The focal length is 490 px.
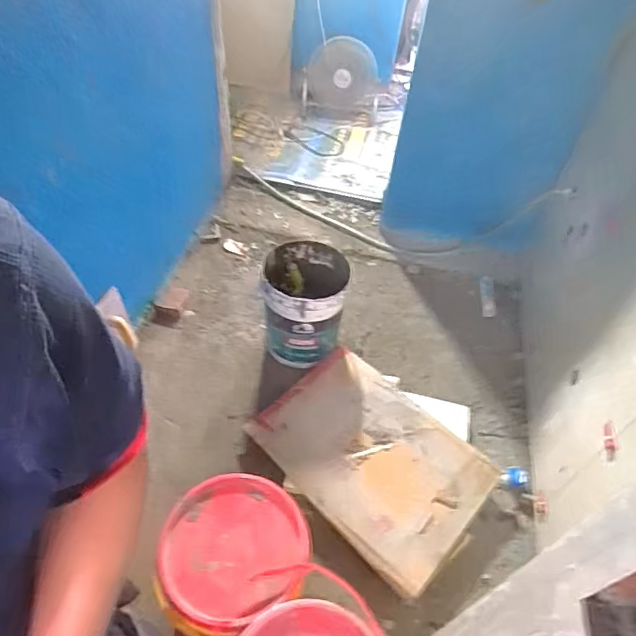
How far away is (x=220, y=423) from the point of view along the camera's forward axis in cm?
160.1

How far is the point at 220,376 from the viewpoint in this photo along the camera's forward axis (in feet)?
5.66

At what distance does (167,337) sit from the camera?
1824 millimetres

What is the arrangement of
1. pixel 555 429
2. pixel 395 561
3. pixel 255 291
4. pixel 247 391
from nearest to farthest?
pixel 395 561 < pixel 555 429 < pixel 247 391 < pixel 255 291

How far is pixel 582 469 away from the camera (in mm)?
1305

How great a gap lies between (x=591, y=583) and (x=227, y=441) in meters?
1.18

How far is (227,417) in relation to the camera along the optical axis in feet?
5.33

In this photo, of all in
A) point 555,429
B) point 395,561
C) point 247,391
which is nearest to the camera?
point 395,561

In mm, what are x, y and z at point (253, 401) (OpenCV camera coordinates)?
(-223, 285, 1691)

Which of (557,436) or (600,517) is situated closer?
(600,517)

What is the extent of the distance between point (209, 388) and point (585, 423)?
114.5 cm

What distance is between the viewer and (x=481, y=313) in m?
2.07

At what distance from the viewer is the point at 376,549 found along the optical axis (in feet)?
4.34

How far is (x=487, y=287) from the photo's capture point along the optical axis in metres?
2.09

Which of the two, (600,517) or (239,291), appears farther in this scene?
(239,291)

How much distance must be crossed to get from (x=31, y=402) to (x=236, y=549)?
953 mm

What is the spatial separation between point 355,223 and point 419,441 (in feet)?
3.72

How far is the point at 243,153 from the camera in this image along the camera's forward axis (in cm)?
267.1

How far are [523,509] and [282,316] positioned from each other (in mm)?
929

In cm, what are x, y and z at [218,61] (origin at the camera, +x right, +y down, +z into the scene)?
(-38.6, -99.0, 190.3)

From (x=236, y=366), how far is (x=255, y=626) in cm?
94.4

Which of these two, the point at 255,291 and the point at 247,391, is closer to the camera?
the point at 247,391

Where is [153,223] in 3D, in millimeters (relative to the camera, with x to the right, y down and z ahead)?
(-696, -398, 2085)
